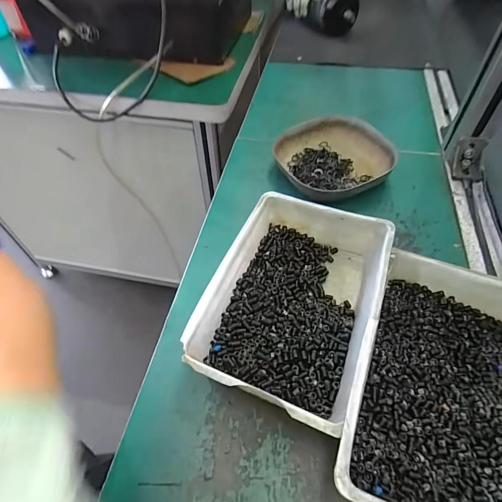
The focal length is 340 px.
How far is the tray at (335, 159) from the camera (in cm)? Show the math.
Opposite edges: (274, 158), (397, 158)
Real size: about 16.7 cm
Apparent size = 397 - 274 = 123 px
Depth = focal length * real size / apparent size = 340 * 16.7 / 123 = 46.2 cm
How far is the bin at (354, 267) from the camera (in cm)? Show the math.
Opposite edges: (371, 216), (298, 422)
Real size: about 20.2 cm
Apparent size = sqrt((371 - 298)^2 + (422 - 216)^2) = 219 px
Depth = focal length * real size / apparent size = 340 * 20.2 / 219 = 31.4 cm
